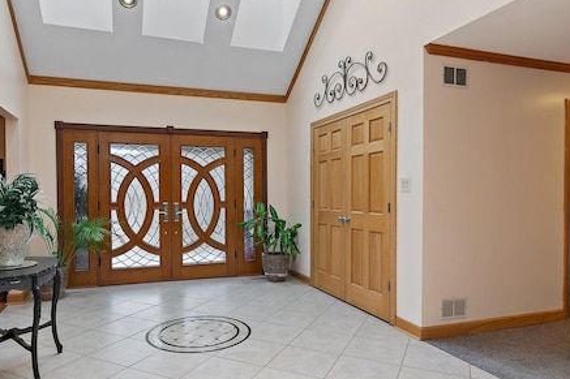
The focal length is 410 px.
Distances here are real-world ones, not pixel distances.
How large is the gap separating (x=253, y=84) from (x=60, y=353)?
12.9ft

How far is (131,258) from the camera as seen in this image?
5160 millimetres

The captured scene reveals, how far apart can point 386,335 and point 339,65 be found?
9.16 ft

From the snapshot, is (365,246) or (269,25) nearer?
(365,246)

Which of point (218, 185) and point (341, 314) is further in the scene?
point (218, 185)

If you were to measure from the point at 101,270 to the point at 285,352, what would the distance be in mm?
2996

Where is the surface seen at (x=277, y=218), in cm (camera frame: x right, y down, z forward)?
(-12, 39, 553)

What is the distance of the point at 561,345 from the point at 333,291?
2.10 m

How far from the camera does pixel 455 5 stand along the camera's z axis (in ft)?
10.1

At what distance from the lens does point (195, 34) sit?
15.6ft

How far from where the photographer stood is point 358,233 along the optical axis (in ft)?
14.1

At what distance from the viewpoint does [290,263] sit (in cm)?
571

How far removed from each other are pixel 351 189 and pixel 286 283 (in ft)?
5.65

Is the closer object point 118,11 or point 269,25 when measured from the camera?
point 118,11

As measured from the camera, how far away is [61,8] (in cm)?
421

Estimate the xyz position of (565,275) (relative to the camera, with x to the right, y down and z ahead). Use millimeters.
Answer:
(2578, 797, 4031)

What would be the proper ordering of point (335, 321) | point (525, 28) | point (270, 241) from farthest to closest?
point (270, 241), point (335, 321), point (525, 28)

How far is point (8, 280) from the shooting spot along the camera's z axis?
240cm

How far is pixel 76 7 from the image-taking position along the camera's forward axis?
167 inches

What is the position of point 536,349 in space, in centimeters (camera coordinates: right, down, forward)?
(190, 122, 330)

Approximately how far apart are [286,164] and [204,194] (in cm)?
129

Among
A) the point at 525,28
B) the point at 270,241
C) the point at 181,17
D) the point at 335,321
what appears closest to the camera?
the point at 525,28

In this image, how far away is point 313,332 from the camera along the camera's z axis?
3.57 metres
